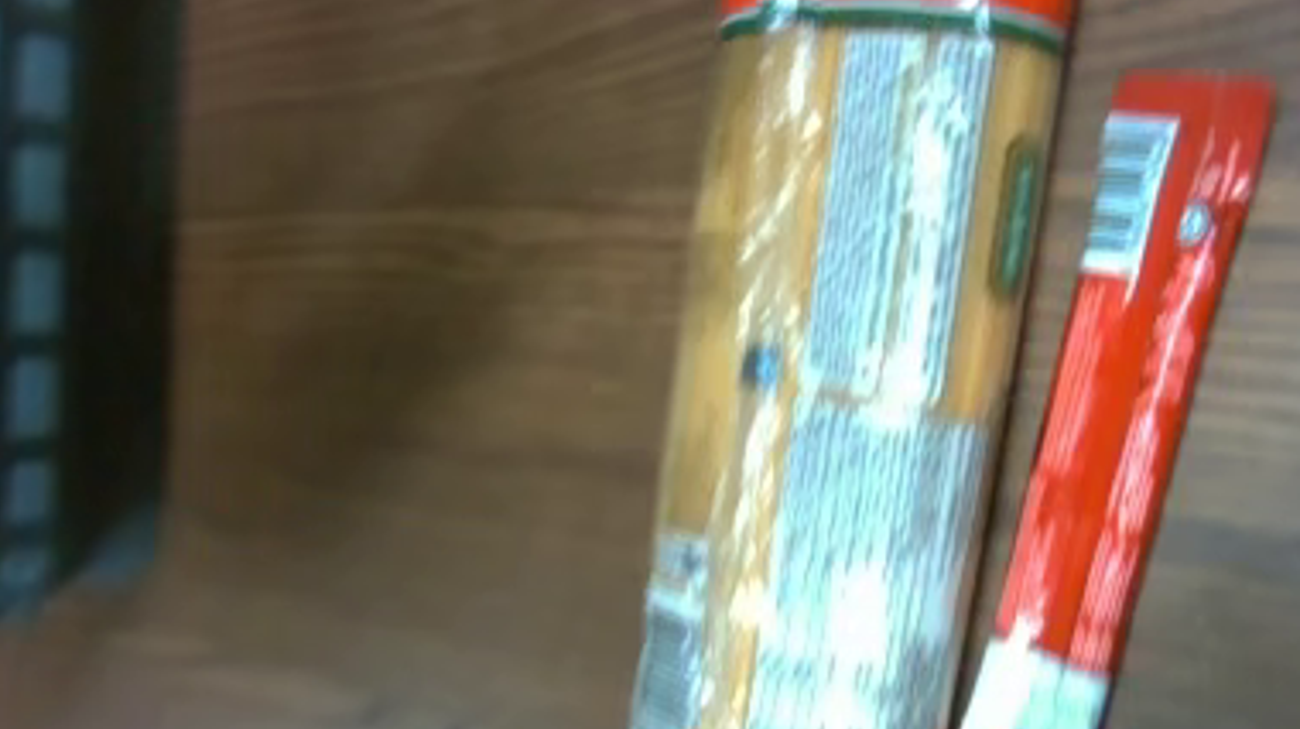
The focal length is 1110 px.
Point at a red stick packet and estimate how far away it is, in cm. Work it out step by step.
Pixel: (1188, 121)
Edges: (1049, 418), (1175, 448)
Size in the image = sqrt((1175 - 1049)^2 + (448 - 418)^2) = 130 px
Real size: about 2.7 cm
Distance = focal length * real size / size in the image = 1110 * 2.7 / 130 = 23.1 cm
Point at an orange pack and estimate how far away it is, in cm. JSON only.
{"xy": [898, 1], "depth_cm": 22.7}
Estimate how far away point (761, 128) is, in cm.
24.8
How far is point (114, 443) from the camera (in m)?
0.416
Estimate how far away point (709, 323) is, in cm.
25.9
